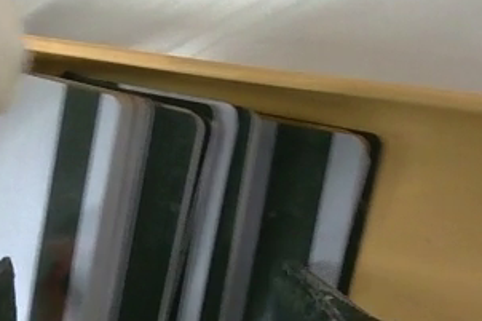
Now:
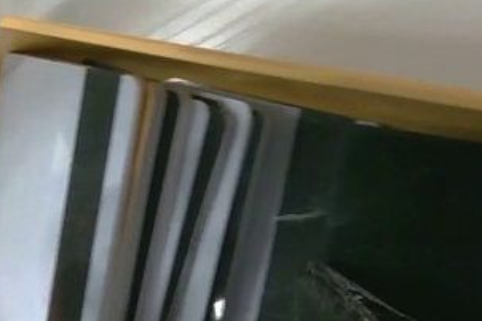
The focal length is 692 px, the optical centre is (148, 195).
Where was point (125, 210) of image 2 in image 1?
[108, 227]
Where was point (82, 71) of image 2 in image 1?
[61, 85]
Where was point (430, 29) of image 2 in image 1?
[411, 39]
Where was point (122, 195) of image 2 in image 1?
[105, 212]
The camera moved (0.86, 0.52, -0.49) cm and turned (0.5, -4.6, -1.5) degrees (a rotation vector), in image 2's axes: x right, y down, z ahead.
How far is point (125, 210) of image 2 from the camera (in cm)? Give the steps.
Same point in image 1: (108, 227)
Lens distortion: small
Without the rotation = (108, 227) rotated by (-0.5, 4.6, 1.5) degrees = (163, 233)
Shift in x = 163 - 125 = 38 px
Pixels from centre = 163 - 148 = 15 px
Depth = (focal length * move right - pixels from centre * move ahead) / shift = (692 * 0.86 - 15 * (-0.49)) / 38 = (595.12 - (-7.35)) / 38 = 602.47 / 38 = 15.9 cm
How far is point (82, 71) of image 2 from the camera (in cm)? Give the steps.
Same point in image 1: (61, 85)
Lens distortion: small
Without the rotation = (61, 85) rotated by (-0.5, 4.6, 1.5) degrees = (120, 90)
Shift in x = 120 - 82 = 38 px
Pixels from centre = 120 - 148 = -28 px
Depth = (focal length * move right - pixels from centre * move ahead) / shift = (692 * 0.86 - (-28) * (-0.49)) / 38 = (595.12 - 13.72) / 38 = 581.4 / 38 = 15.3 cm
